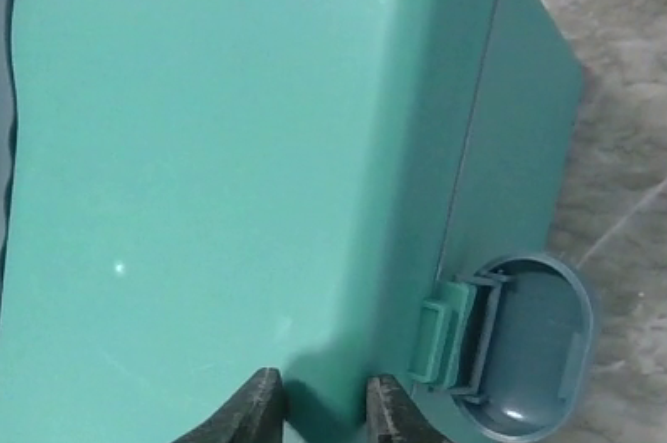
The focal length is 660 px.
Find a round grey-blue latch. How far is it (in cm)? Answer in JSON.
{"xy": [504, 333], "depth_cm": 17.2}
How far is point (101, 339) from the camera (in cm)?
18.1
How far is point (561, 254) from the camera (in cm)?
26.9
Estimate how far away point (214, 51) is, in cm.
15.5
